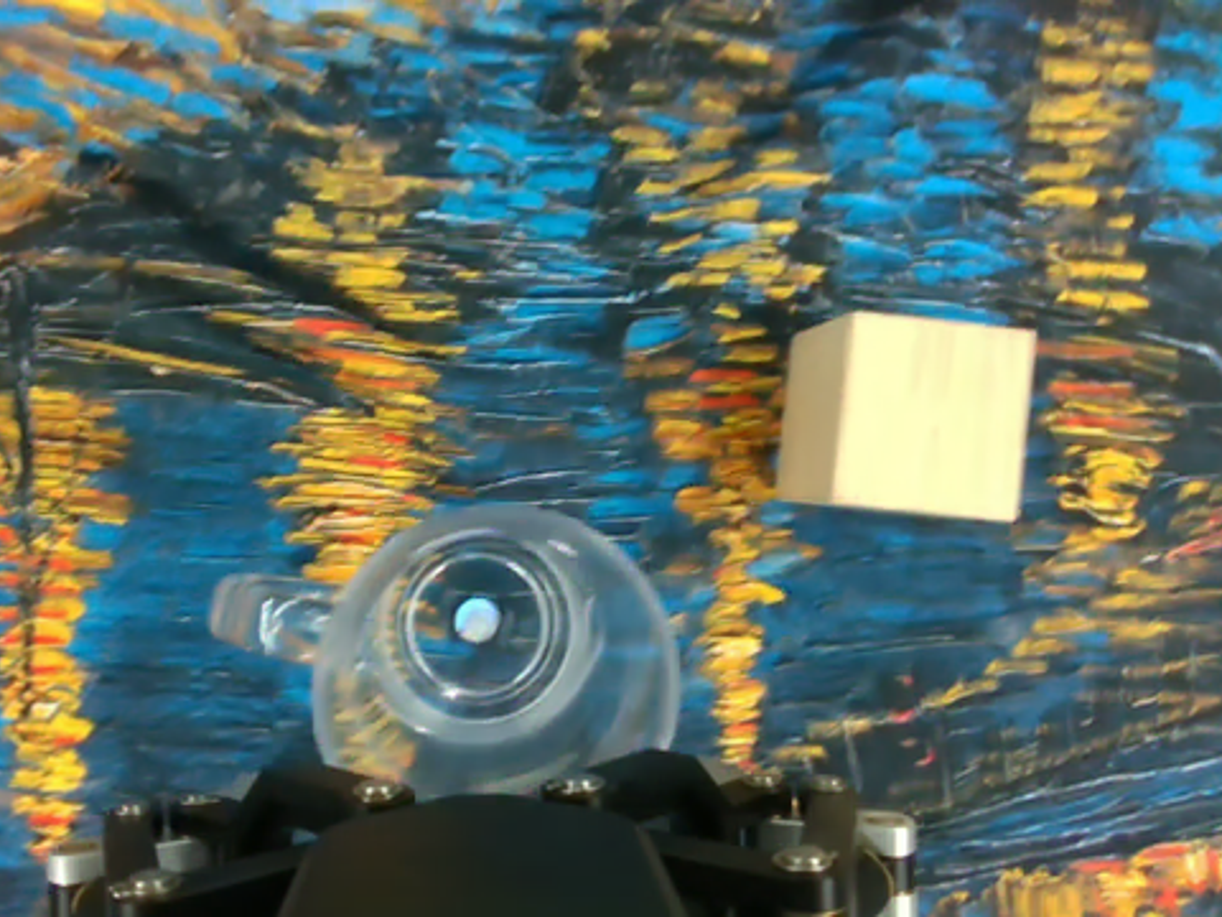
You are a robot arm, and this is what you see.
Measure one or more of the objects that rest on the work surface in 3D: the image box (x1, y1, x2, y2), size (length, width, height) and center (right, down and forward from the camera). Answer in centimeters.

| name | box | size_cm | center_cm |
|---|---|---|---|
| light wooden block | [776, 313, 1036, 522] | [6.5, 6.1, 5.7] | [9.4, -1.3, 40.6] |

